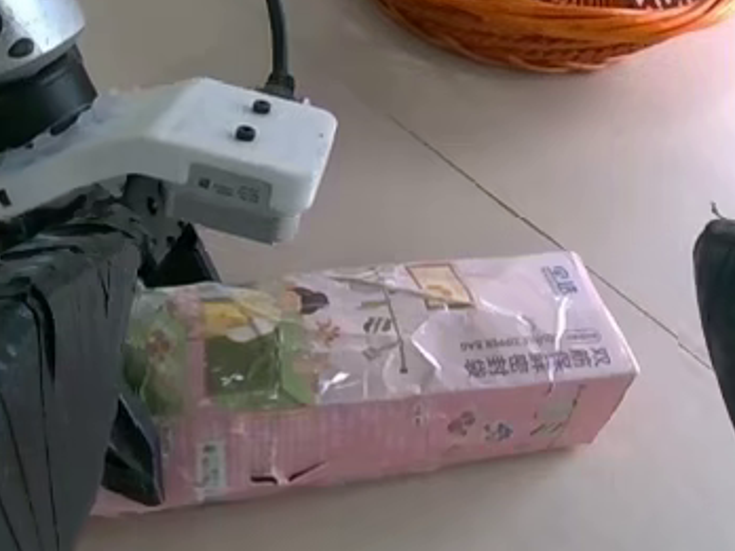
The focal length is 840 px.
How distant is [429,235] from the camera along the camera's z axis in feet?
1.289

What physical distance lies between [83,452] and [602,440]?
0.944 feet

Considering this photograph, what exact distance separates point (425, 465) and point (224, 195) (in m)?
0.140

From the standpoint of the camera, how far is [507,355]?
0.292m

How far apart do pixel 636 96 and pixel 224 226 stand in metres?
0.345

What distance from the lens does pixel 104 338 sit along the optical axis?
90mm

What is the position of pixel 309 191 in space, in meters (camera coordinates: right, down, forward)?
(-0.015, -0.022, 0.218)

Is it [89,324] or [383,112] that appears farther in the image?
[383,112]

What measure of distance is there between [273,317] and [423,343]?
5.1 cm

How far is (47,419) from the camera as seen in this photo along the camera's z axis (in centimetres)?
7.4

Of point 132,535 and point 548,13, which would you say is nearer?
point 132,535

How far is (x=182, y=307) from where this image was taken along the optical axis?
26.9cm

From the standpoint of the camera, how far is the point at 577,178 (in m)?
0.439

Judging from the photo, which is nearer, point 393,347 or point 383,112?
point 393,347

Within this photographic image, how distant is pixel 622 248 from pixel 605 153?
69 mm

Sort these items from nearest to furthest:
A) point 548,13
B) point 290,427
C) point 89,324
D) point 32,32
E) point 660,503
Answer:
point 89,324 → point 32,32 → point 290,427 → point 660,503 → point 548,13

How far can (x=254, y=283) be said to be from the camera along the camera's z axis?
0.285 meters

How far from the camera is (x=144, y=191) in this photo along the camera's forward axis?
0.232m

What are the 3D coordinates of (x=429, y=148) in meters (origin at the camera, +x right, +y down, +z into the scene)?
(0.032, -0.066, 0.430)

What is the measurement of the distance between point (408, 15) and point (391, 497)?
0.295 metres

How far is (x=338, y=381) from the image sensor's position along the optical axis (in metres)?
0.272

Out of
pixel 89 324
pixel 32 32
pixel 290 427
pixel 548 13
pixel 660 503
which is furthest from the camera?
pixel 548 13

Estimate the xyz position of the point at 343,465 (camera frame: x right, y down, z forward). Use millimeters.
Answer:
(-9, 65, 297)
